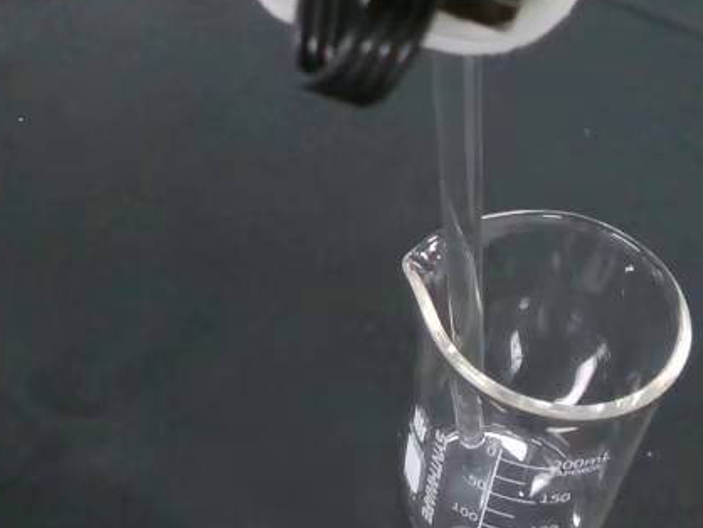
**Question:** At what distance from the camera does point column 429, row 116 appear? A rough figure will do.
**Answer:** about 18 inches

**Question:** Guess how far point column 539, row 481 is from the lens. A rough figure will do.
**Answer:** about 11 inches

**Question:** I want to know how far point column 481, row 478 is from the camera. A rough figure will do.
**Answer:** about 11 inches

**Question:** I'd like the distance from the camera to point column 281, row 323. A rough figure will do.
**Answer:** about 15 inches

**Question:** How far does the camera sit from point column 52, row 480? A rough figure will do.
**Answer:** about 13 inches

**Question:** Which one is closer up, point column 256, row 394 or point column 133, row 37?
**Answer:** point column 256, row 394

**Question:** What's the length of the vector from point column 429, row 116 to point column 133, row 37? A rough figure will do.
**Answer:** about 6 inches

